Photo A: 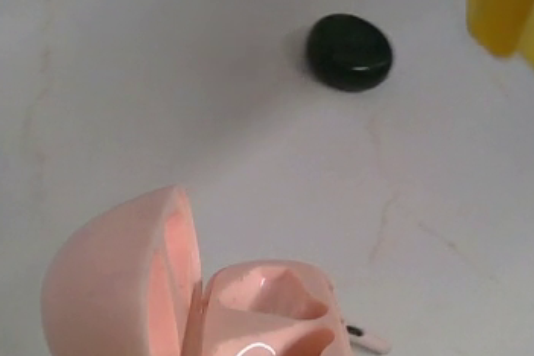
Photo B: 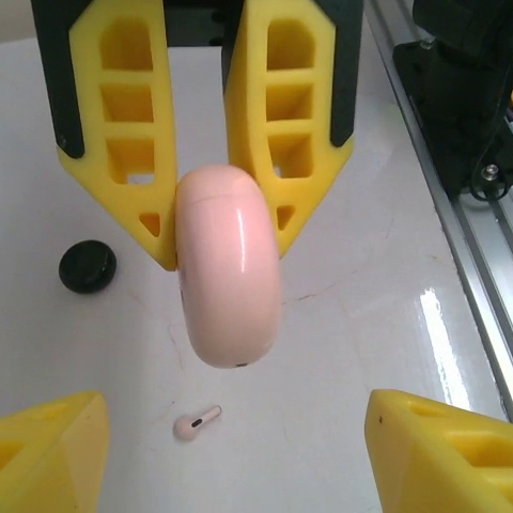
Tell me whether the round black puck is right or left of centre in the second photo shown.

left

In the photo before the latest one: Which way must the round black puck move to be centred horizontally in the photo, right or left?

left

